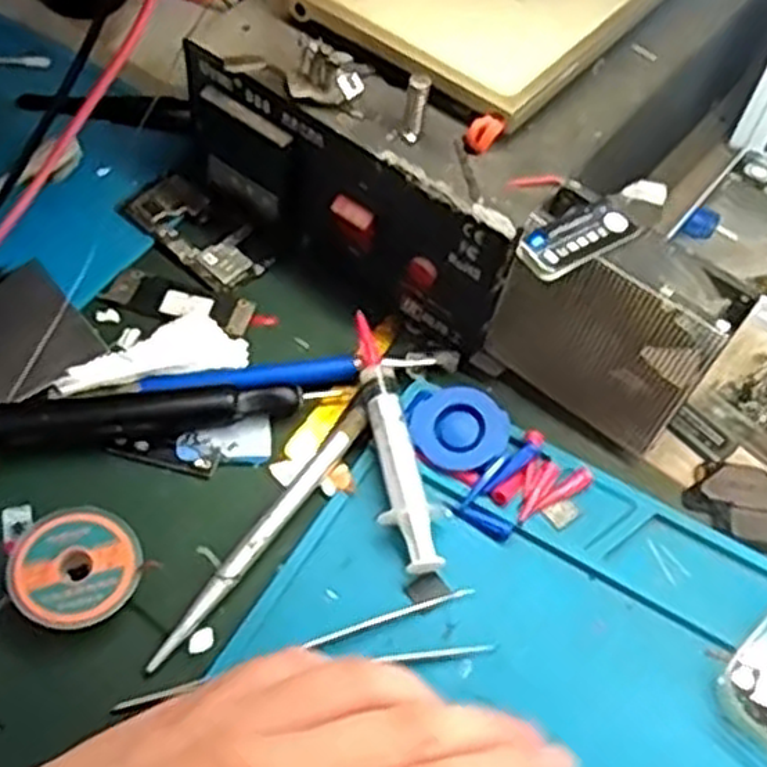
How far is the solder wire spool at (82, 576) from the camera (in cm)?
33.5
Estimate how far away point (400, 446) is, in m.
0.35
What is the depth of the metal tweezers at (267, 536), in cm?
34.8
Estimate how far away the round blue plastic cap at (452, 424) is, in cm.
36.9
